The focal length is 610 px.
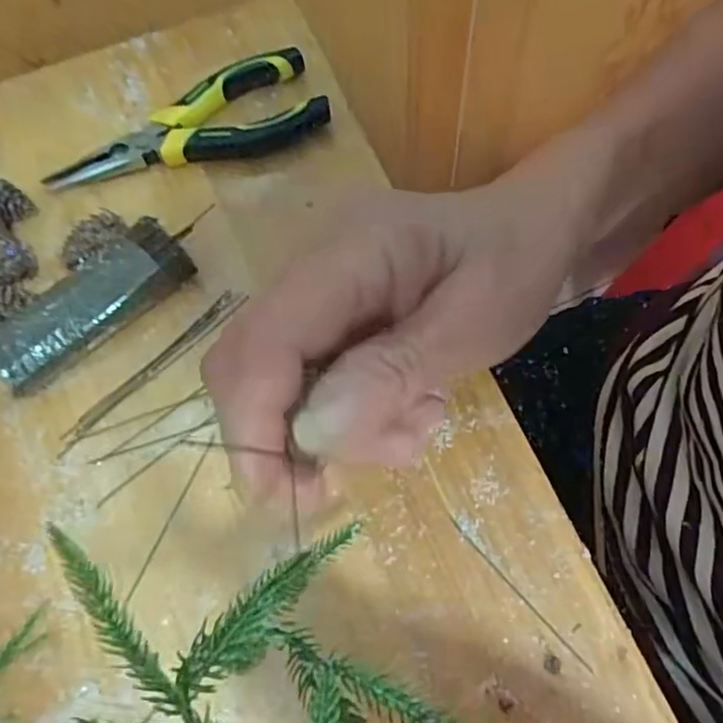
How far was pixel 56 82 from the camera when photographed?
1.255 feet

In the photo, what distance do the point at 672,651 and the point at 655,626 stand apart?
1.4 cm

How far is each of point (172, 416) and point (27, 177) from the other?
17.0 centimetres

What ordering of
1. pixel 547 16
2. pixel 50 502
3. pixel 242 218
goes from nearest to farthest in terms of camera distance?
pixel 50 502 < pixel 242 218 < pixel 547 16

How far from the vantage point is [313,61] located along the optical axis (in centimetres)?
38.1

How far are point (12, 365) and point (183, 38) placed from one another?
0.232 metres

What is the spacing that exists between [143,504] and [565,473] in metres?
0.291

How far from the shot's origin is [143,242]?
30.8cm

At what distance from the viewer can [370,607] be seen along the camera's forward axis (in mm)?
262

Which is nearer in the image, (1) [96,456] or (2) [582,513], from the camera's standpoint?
(1) [96,456]

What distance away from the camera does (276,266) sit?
33.8 centimetres

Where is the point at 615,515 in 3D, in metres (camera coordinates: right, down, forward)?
(0.151, 0.091, 0.359)

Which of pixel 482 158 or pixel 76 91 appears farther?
pixel 482 158

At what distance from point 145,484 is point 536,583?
0.183 metres

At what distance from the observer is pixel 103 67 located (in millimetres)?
386

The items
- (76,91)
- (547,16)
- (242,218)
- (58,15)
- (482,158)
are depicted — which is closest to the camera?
(242,218)

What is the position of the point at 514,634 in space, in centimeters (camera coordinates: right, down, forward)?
(6.5, 11.5, 25.6)

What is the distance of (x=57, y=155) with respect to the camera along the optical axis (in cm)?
35.6

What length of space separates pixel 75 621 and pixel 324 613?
0.109m

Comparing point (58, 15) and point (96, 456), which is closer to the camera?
point (96, 456)

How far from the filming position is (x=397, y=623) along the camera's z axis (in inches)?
10.24

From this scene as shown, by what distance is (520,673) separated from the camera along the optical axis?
251 mm

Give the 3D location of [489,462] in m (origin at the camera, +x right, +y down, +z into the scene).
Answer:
(0.060, 0.047, 0.283)
